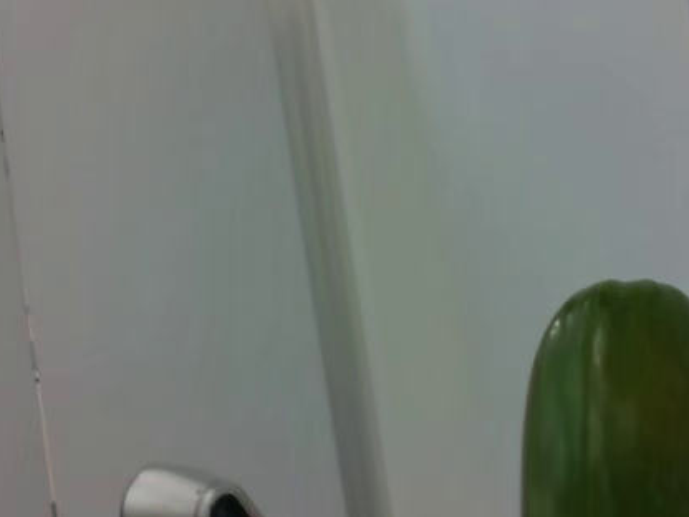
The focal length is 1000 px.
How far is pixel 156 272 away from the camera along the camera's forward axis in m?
1.307

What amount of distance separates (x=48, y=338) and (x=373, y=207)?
1.618 ft

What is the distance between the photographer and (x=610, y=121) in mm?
636

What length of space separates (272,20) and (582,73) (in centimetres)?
71.0

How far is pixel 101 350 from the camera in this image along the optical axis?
1305 millimetres

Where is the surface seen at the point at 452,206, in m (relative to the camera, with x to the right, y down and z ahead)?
(0.095, -0.046, 0.876)

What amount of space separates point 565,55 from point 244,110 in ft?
2.271

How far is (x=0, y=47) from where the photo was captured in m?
1.334

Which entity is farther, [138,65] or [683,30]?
[138,65]

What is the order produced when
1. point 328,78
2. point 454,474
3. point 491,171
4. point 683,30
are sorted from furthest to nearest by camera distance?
point 328,78, point 454,474, point 491,171, point 683,30

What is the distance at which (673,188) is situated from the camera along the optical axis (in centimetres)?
58.5

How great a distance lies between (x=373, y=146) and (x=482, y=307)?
10.82 inches

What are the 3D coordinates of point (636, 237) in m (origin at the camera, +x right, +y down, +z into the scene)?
(0.184, -0.013, 0.625)

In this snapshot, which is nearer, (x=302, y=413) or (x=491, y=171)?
(x=491, y=171)

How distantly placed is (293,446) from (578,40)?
0.768 metres

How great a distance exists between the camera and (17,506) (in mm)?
1288

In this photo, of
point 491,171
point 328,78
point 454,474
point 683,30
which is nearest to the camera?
point 683,30

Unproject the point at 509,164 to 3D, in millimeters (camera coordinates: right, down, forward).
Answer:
(127, -72, 769)

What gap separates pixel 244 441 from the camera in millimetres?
1287

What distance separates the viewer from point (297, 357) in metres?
1.293

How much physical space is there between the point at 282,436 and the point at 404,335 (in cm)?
31.8

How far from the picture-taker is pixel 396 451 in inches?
44.44
